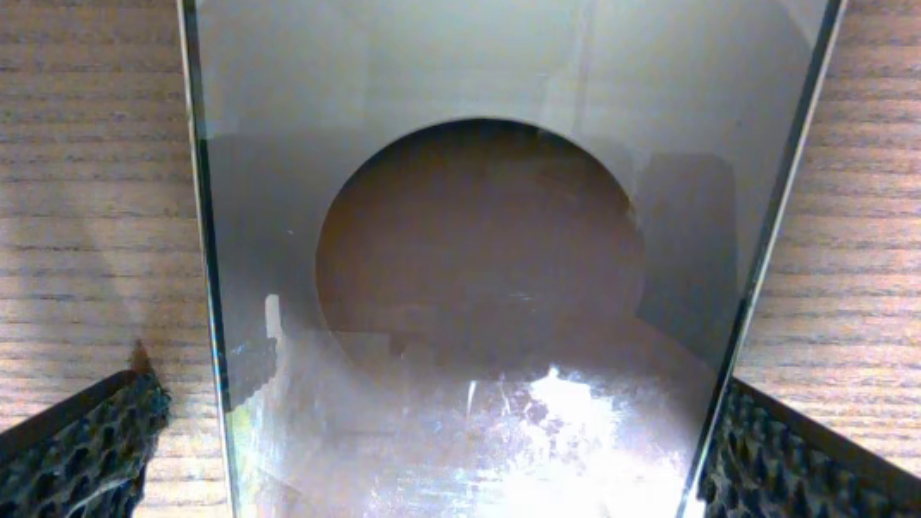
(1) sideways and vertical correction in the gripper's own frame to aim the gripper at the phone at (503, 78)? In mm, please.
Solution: right: 11, up: 54
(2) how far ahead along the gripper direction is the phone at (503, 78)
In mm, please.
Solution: 6
